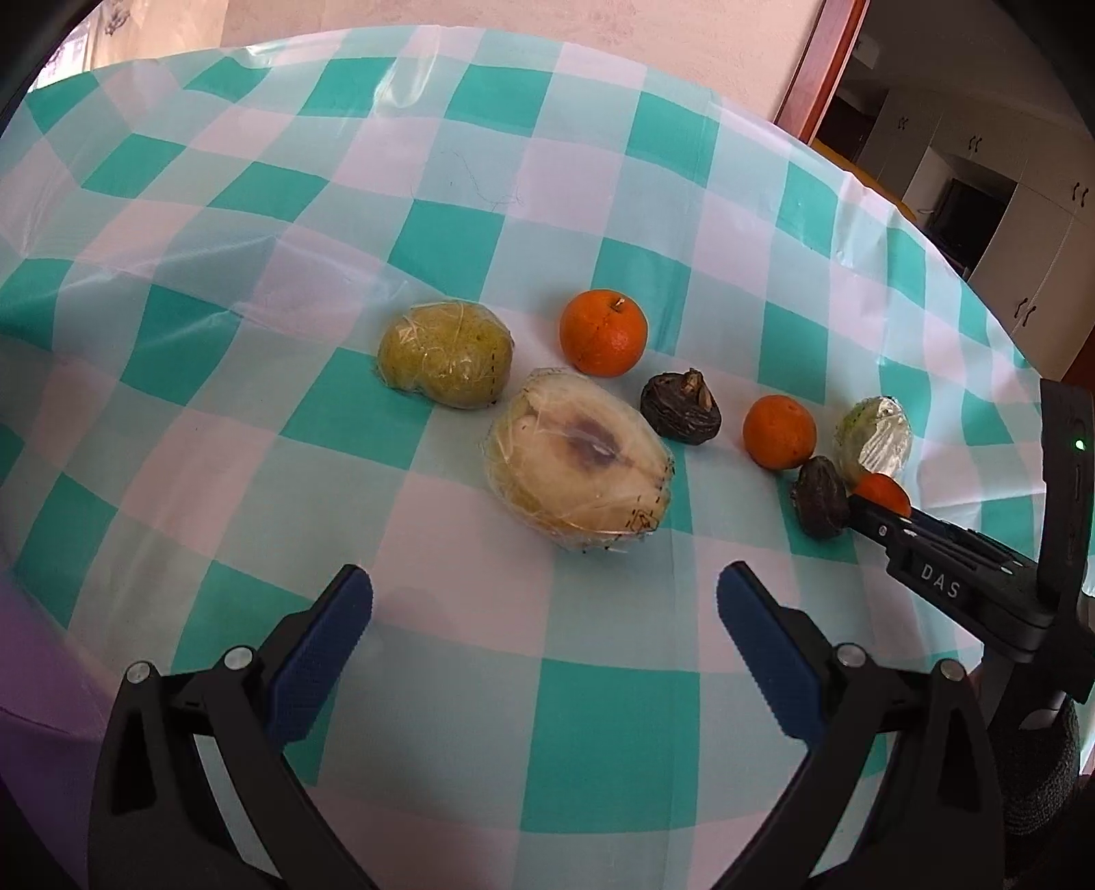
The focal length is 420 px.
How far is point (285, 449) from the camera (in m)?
0.140
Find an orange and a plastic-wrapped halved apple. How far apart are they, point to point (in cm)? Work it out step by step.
Orange: at (602, 326), depth ≈ 18.8 cm
Plastic-wrapped halved apple: at (575, 461), depth ≈ 12.9 cm
Offset across the image ≈ 6.3 cm
Depth offset = 18.8 - 12.9 = 5.9 cm
Distance = sqrt(offset across the image^2 + depth offset^2) = sqrt(6.3^2 + 5.9^2) = 8.6 cm
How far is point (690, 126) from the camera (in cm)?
19.9
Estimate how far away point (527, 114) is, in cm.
19.8
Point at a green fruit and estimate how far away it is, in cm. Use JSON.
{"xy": [450, 353], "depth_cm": 16.4}
